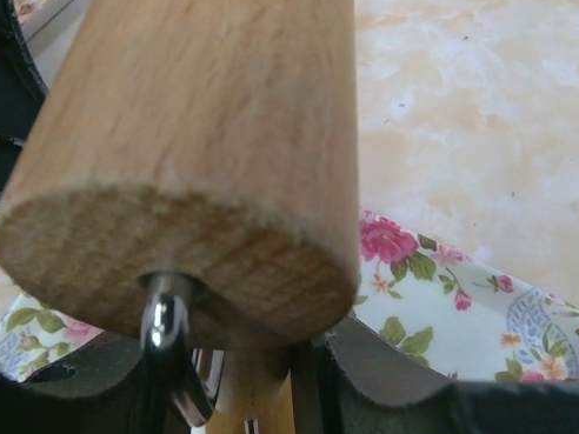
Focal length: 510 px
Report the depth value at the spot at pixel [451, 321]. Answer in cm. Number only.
21
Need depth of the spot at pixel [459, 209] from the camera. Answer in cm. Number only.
23
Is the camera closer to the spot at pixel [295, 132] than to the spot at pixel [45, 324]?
Yep
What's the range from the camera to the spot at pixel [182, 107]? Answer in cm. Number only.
7
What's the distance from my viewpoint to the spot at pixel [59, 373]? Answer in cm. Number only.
7
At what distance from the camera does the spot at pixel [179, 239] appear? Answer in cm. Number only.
6
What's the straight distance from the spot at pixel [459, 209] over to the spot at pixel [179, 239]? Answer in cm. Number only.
19
